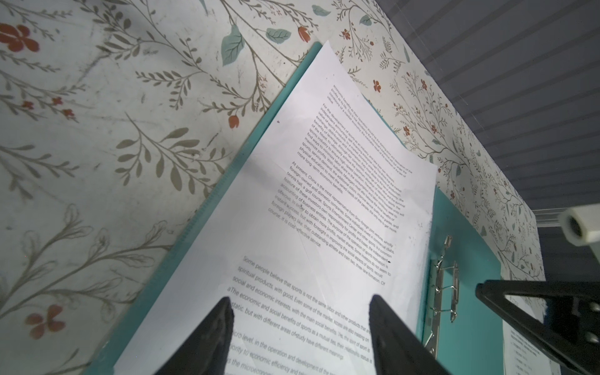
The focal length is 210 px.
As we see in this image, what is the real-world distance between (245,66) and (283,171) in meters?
0.087

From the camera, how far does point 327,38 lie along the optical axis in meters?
0.240

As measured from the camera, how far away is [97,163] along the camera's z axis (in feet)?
0.367

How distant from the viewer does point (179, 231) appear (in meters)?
0.126

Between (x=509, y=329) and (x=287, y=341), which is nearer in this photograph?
(x=287, y=341)

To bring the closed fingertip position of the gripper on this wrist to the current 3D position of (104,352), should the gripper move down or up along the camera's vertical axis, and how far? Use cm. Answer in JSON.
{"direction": "down", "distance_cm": 2.2}

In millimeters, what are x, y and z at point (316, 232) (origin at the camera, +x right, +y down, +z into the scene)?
(14, 36, 180)

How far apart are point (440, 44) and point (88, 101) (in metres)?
0.504

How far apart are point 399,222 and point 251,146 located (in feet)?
0.618

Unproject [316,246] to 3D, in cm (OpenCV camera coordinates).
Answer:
(1.4, 4.6, 17.8)

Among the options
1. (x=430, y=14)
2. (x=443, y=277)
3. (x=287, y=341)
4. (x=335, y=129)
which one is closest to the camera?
(x=287, y=341)

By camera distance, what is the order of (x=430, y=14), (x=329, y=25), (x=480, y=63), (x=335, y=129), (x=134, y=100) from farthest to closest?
(x=480, y=63), (x=430, y=14), (x=329, y=25), (x=335, y=129), (x=134, y=100)

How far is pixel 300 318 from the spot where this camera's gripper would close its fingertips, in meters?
0.075

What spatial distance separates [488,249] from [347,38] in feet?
1.358

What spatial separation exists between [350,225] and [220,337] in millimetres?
147

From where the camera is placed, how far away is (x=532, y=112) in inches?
17.00

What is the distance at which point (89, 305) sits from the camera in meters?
0.100

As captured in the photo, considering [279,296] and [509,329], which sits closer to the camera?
[279,296]

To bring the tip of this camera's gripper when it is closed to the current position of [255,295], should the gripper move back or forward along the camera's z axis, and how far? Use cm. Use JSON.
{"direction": "forward", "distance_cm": 4.9}

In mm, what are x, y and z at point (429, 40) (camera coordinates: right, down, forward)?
(238, -254, 388)

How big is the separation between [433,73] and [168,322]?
54.3cm

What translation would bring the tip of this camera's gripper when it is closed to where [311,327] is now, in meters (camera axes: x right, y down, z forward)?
(0.009, 0.049, 0.067)

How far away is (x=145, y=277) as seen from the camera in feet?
0.372

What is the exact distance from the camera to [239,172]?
15.3cm

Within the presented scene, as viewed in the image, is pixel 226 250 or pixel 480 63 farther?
pixel 480 63

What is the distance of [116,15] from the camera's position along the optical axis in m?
0.129

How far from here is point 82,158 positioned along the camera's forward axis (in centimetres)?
10.9
